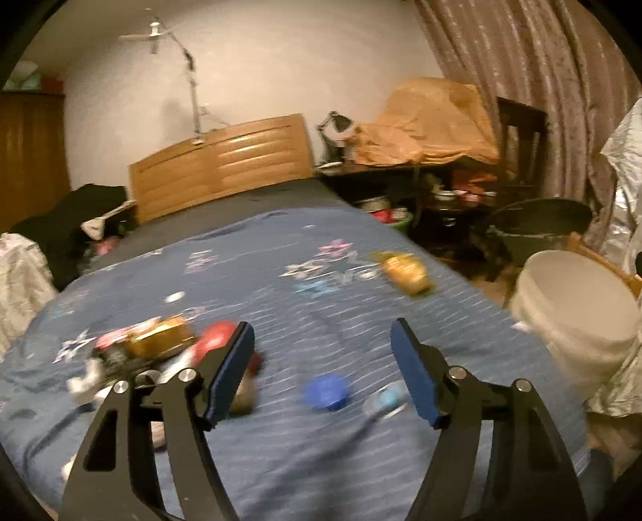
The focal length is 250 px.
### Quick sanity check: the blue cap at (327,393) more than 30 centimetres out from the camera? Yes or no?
No.

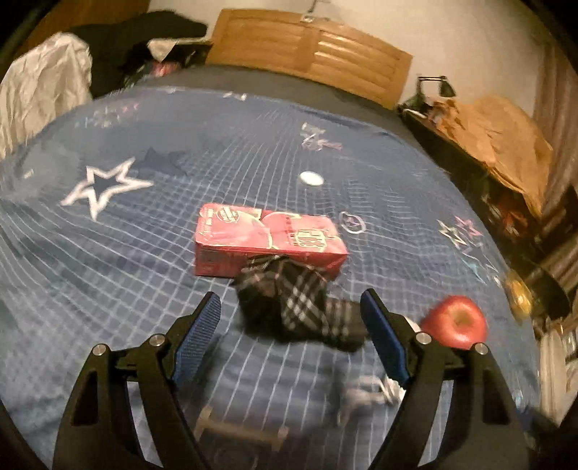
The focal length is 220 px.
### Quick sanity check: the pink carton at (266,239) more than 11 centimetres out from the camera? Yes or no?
Yes.

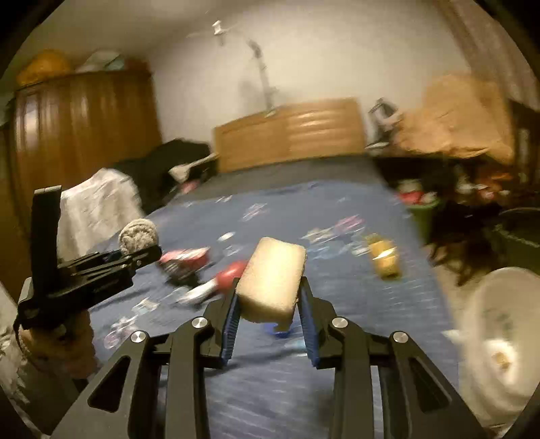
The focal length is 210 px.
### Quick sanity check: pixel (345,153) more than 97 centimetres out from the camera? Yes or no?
Yes.

